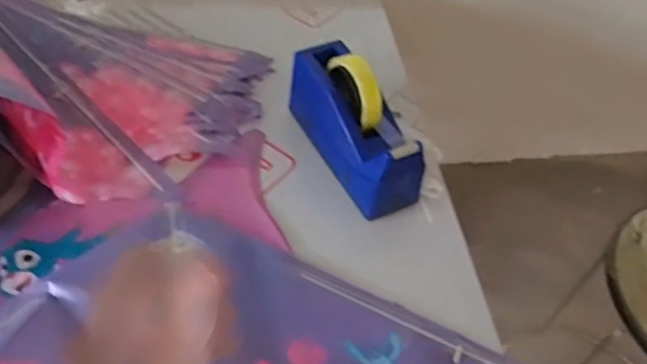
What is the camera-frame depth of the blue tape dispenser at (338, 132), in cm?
70.7
